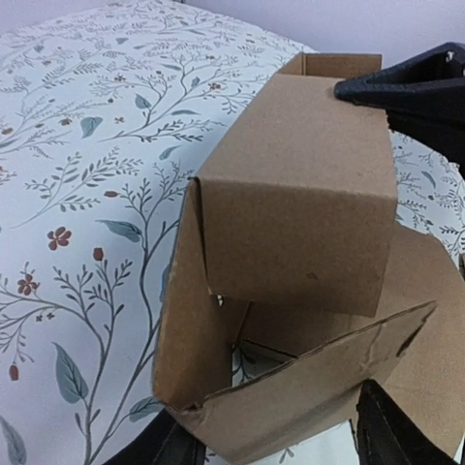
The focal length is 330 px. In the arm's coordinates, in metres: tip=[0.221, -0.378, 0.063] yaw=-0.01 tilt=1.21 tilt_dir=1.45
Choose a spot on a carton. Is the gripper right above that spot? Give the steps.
Carton: at (433, 363)
Where the gripper would land: (282, 398)
Error right in the picture ≈ 0.119 m
Error up in the picture ≈ 0.038 m
Picture right, in the arm's axes = (cos(yaw), sin(yaw)) = (cos(-0.01), sin(-0.01)) = (1.000, -0.010)
Picture up, in the arm's axes = (-sin(yaw), cos(yaw)) = (0.010, 1.000)
Move = error right × picture right + error up × picture up = 0.119 × (1.000, -0.010) + 0.038 × (0.010, 1.000) = (0.119, 0.037) m
Target = tip + move = (0.221, -0.378) + (0.119, 0.037) = (0.340, -0.341) m
Distance to move = √(0.119² + 0.037²) = 0.125 m
Lined up (within 0.02 m)? 0.125 ≥ 0.02, so no
